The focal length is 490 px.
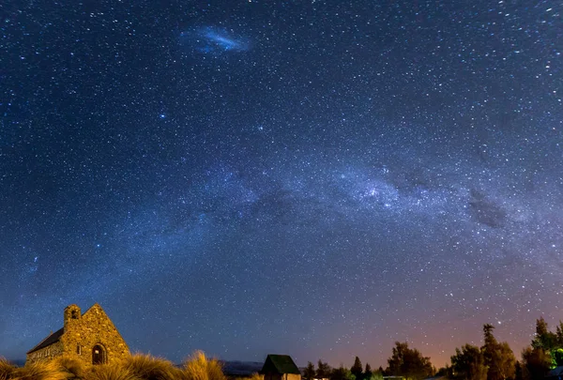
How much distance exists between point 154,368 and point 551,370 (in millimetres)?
66042

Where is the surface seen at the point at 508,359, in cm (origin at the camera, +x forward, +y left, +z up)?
(6372, -2934, -2199)

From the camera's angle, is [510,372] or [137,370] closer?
[137,370]

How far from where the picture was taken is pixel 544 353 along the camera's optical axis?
75.4 m

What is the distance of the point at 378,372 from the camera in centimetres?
7369

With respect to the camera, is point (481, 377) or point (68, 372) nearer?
point (68, 372)

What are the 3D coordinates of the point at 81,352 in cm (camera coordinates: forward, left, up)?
(3288, 1338, -1085)

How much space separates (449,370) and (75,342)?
185ft

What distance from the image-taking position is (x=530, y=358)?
68.1m

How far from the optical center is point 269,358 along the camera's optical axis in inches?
2274

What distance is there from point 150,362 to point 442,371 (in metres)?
76.5

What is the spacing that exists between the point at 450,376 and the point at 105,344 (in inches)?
1968

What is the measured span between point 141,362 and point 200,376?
7.96 ft

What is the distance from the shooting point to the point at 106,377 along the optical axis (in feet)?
37.1

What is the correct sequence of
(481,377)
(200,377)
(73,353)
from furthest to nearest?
(481,377)
(73,353)
(200,377)

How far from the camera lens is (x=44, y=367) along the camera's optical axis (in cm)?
1160

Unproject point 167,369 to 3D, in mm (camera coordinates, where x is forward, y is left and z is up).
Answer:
(12828, 2972, -4672)

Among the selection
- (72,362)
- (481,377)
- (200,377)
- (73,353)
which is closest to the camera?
(200,377)

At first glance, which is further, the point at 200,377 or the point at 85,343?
the point at 85,343

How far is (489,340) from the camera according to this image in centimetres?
6644

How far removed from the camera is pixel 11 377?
10789mm

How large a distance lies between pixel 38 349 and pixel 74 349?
7.48 meters

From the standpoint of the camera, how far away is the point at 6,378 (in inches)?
423
